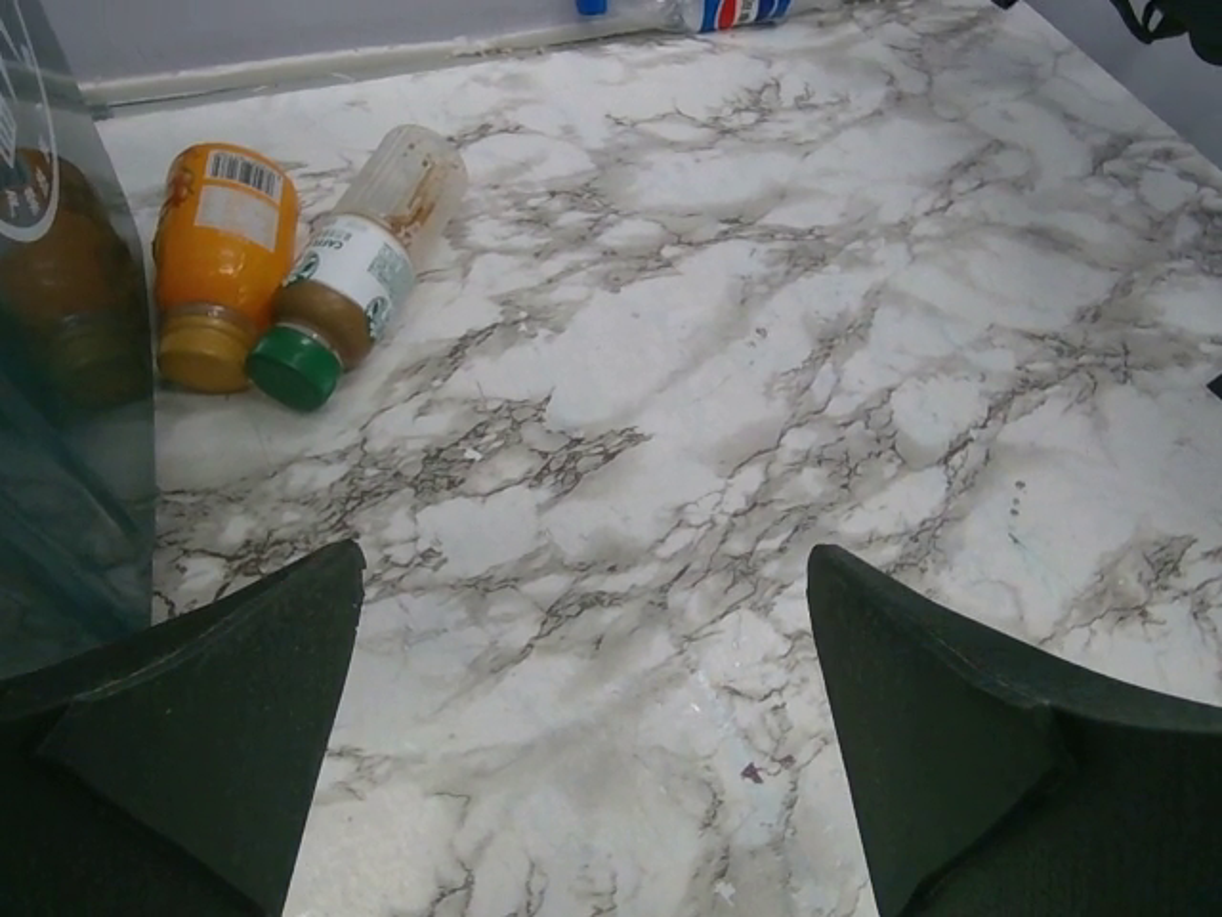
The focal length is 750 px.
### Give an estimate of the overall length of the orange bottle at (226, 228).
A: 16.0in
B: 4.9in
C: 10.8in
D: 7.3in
B

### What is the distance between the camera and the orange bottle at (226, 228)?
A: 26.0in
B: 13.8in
B

